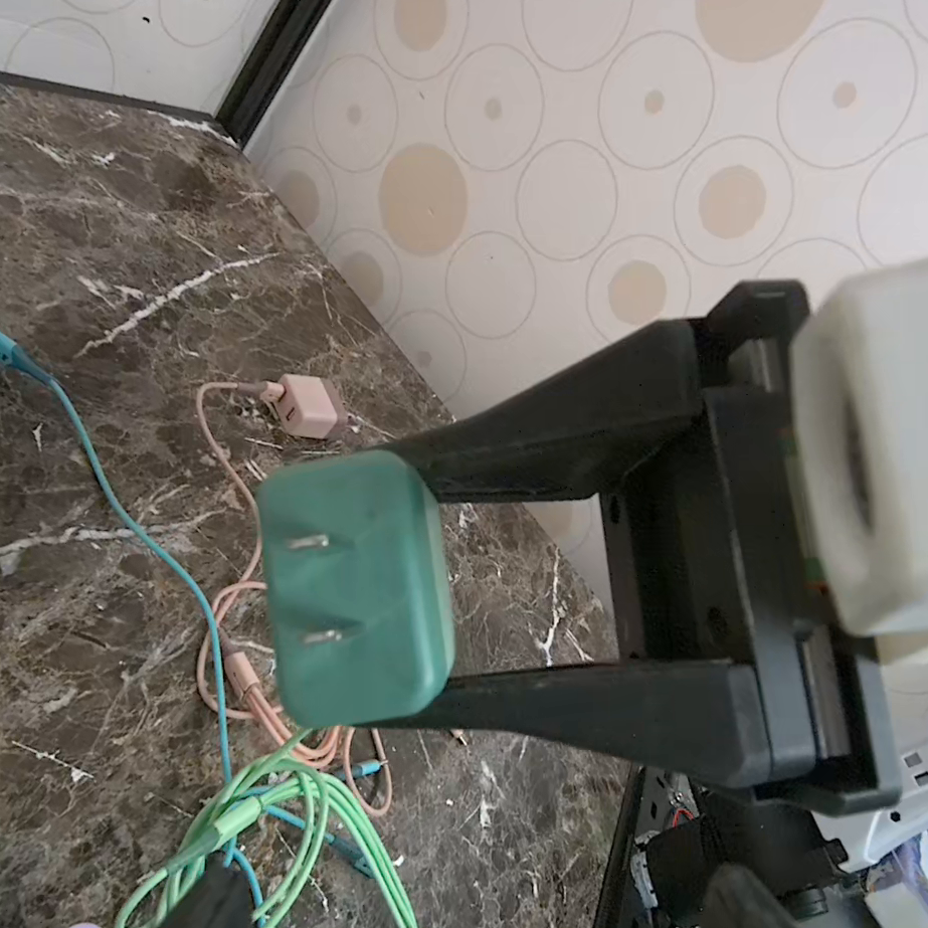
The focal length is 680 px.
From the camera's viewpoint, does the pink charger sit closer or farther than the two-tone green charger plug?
Farther
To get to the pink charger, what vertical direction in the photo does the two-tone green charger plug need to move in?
Up
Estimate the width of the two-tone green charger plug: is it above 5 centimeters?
Nope
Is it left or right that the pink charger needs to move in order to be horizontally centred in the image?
Right
